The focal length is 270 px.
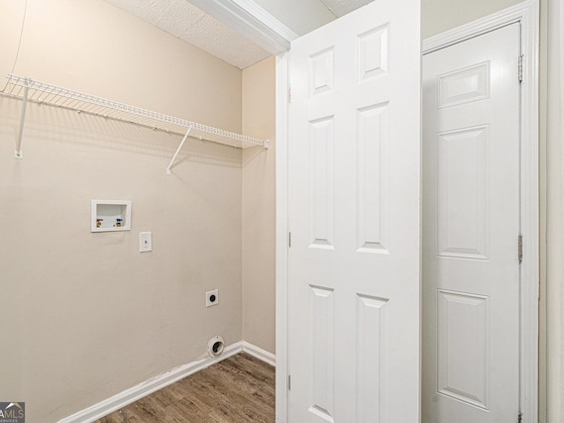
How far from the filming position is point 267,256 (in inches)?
94.1

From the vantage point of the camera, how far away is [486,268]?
1.33 m

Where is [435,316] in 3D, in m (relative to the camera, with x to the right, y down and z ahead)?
(0.82, 0.56, 1.47)

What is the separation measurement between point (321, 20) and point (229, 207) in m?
1.57

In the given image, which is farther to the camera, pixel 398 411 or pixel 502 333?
pixel 502 333

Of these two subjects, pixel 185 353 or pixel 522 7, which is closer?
pixel 522 7

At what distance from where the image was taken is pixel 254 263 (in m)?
2.50

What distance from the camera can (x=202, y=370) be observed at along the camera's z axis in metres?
2.20

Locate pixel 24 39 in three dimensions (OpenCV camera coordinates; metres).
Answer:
(-1.38, -0.93, 1.46)

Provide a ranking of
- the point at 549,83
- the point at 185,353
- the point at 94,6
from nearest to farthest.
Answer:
the point at 549,83 < the point at 94,6 < the point at 185,353

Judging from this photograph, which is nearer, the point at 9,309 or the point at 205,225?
the point at 9,309

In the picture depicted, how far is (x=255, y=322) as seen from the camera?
2470 mm

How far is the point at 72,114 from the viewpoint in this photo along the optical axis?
1.62 meters

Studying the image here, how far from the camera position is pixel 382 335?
114 cm

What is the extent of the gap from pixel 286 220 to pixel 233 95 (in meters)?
1.60

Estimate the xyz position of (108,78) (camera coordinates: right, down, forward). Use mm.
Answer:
(-1127, -863, 1769)

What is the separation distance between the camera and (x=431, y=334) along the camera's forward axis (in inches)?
58.3

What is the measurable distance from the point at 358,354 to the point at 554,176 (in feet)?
3.23

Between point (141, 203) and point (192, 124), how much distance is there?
0.68 m

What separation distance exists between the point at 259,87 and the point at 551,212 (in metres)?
2.19

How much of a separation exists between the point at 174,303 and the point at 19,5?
6.54 ft

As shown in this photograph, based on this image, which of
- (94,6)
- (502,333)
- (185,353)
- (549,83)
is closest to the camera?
(549,83)

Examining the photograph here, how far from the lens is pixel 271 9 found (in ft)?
4.47
